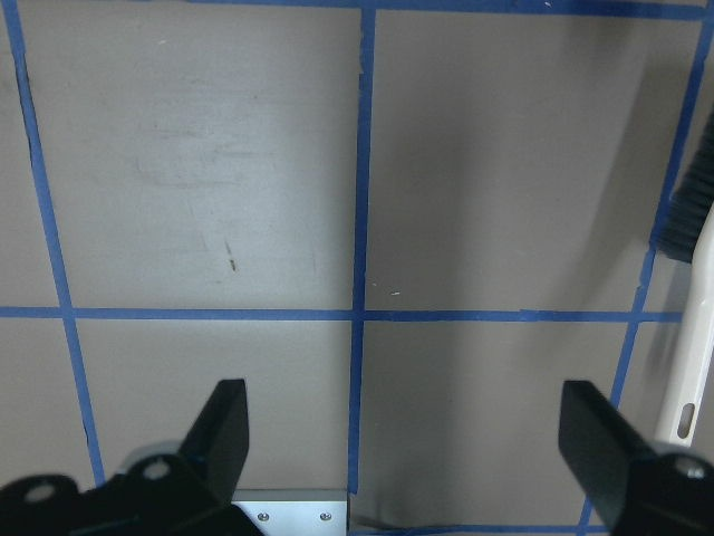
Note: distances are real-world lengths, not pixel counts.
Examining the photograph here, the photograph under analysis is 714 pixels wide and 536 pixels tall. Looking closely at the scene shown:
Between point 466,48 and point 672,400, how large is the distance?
298 millimetres

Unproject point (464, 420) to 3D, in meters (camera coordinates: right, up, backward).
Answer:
(0.091, -0.142, -0.480)

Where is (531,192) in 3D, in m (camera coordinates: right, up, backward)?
(0.128, 0.057, -0.402)

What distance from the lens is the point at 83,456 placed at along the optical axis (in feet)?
1.568

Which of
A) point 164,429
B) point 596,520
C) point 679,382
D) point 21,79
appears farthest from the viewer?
point 596,520

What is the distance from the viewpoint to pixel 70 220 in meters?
0.396

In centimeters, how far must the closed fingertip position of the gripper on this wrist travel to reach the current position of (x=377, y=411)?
32.6

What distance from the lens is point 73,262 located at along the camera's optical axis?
1.340 feet

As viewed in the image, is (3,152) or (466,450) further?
(466,450)

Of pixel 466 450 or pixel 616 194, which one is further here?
pixel 466 450

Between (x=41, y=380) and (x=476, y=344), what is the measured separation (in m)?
0.375

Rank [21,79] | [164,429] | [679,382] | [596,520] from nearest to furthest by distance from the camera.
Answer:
[21,79]
[679,382]
[164,429]
[596,520]

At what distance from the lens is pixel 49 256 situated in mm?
406

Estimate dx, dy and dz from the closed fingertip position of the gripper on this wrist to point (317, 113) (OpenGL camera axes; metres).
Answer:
(-0.046, 0.148, -0.215)

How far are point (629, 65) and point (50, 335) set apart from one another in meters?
0.495

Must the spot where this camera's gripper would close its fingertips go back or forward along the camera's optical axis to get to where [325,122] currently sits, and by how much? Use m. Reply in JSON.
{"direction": "forward", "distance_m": 0.218}

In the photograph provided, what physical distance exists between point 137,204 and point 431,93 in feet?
0.764

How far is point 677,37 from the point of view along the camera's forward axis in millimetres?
365

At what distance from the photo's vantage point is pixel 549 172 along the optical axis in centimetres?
39.7

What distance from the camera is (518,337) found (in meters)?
0.450

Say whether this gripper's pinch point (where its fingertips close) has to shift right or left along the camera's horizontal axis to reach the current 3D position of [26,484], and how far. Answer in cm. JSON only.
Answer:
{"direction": "left", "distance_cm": 7.1}

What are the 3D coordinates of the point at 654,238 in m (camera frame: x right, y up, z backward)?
(0.232, 0.022, -0.420)

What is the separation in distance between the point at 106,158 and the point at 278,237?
13.6 cm

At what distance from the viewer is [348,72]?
14.36 inches

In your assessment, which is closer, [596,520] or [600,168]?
[600,168]

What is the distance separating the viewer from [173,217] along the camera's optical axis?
398mm

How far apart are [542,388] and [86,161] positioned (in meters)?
0.418
